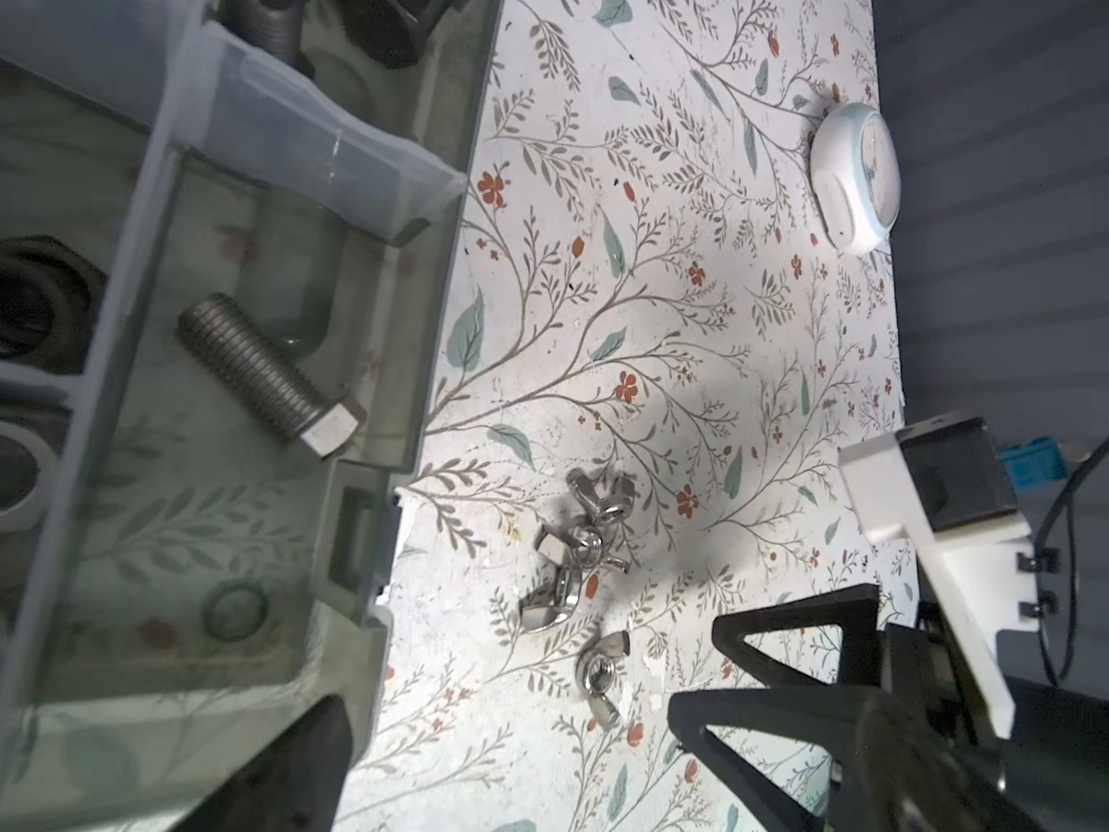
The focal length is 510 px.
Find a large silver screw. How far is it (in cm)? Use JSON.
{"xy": [219, 333], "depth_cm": 13.9}
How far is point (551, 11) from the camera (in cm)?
23.8
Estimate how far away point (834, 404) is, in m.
0.43
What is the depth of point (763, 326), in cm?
35.7
